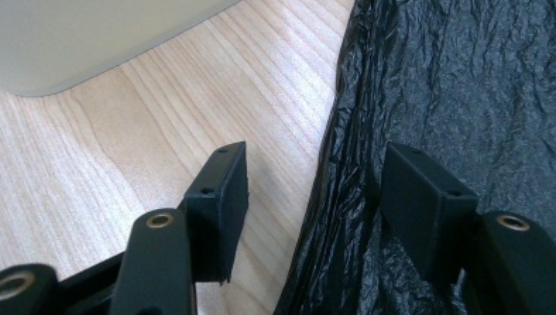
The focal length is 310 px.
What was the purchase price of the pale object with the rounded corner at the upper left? The price of that object cannot be determined from the photograph.
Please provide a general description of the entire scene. A black, crinkled sheet of material resembling a plastic bag lies over the right side of a light wood-grain surface. Two dark gripper fingers extend into view from the bottom, one on the left and one on the right. Part of a pale, smooth object with a rounded corner is visible at the upper left.
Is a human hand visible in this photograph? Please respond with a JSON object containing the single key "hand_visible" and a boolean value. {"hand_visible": false}
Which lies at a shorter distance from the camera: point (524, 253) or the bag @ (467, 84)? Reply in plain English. In the depth comparison of point (524, 253) and the bag @ (467, 84), the closer one is point (524, 253).
